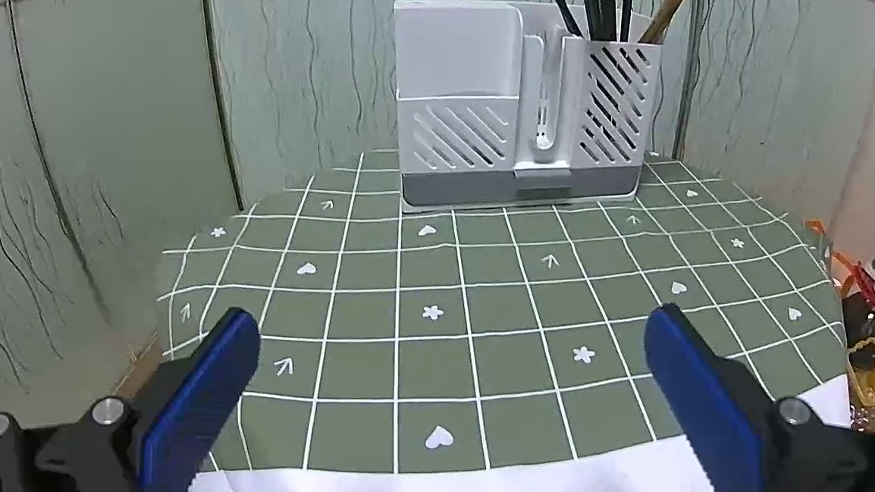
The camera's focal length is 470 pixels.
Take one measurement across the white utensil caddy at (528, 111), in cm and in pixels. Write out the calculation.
Real size ≈ 19.5 cm
Opposite edges: (528, 3), (528, 202)
Apparent size = 202 − 3 = 199 px
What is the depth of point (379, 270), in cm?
36.2
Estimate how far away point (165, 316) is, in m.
0.322
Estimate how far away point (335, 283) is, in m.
0.346
